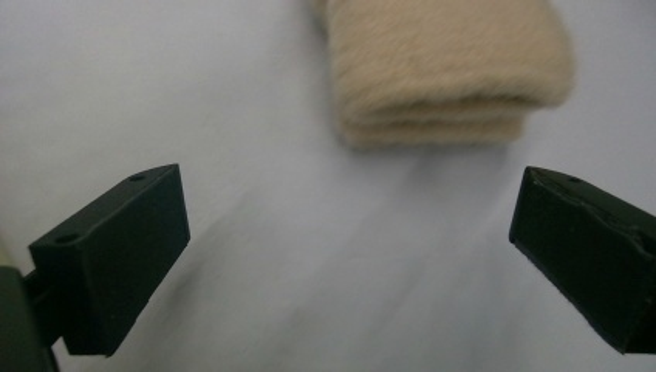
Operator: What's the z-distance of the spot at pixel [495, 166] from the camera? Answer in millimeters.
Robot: 139 millimeters
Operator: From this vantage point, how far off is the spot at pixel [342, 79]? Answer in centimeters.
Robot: 11 centimeters
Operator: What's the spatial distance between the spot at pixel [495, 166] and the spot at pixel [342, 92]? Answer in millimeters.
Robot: 75 millimeters
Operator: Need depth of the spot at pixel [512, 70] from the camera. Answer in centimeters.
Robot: 10 centimeters
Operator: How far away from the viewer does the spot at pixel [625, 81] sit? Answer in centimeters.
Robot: 17 centimeters
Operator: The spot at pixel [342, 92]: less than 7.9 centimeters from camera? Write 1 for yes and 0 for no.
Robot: 0
